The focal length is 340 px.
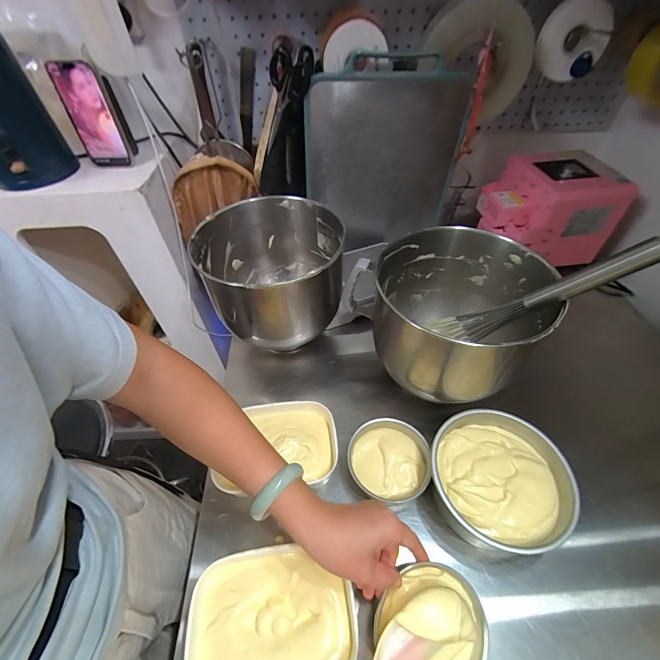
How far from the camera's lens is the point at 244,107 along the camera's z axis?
29.34 inches

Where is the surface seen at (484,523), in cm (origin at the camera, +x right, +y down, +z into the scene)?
(17.8, 22.2, 39.0)

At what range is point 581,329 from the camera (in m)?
0.659

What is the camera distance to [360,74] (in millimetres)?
539

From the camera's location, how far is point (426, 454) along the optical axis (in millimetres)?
465

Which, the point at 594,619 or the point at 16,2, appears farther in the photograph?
the point at 594,619

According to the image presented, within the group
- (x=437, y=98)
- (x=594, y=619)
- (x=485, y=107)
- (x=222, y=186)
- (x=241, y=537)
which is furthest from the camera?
(x=594, y=619)

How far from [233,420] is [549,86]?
839 mm

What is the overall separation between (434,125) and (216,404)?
57.0cm

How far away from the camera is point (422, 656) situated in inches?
11.36

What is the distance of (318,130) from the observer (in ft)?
1.951

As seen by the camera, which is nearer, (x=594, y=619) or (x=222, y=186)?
(x=222, y=186)

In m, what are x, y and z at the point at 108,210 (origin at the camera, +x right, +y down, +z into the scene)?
(-0.405, -0.219, 0.620)

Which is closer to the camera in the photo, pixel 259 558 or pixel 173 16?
pixel 259 558

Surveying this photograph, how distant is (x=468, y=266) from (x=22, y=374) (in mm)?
542

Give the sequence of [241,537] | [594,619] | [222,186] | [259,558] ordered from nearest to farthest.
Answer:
[259,558] < [241,537] < [222,186] < [594,619]

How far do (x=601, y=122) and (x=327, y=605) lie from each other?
101.5 cm

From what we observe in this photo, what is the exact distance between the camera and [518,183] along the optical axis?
0.704m

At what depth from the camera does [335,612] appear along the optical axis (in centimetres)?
35.4

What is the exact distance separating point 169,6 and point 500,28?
0.575m

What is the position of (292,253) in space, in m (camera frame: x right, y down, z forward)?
(-0.073, -0.148, 0.659)

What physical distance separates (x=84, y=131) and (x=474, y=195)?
79.9 centimetres

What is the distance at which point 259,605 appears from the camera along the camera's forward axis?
1.179ft
